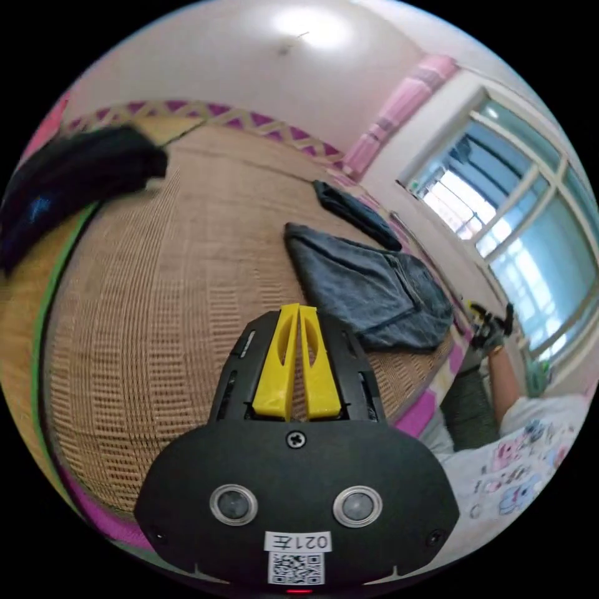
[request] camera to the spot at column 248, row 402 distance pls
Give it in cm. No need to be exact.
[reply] around 6 centimetres
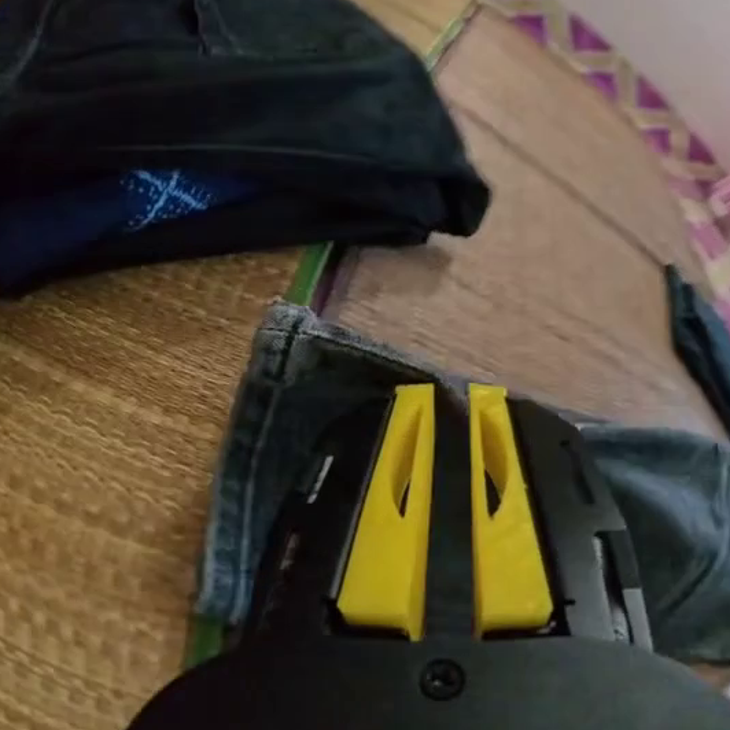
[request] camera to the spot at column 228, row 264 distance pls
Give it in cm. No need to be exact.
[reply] around 24 centimetres
